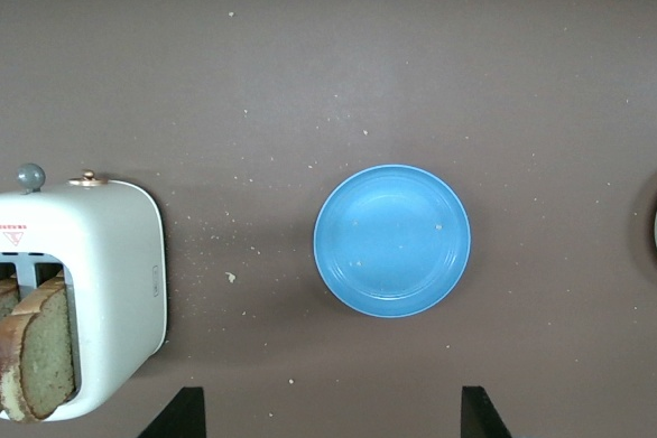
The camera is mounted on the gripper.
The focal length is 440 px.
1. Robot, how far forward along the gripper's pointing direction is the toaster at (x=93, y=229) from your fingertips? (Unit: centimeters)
24.2 centimeters.
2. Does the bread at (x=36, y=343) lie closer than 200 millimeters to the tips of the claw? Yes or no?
No.
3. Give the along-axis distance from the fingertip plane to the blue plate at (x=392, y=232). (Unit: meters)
0.403 meters.
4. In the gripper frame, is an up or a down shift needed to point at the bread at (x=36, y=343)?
Down.
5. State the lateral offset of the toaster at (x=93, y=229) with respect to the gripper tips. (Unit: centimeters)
24.1 centimeters to the left.
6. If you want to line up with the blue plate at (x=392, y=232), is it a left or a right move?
Right.
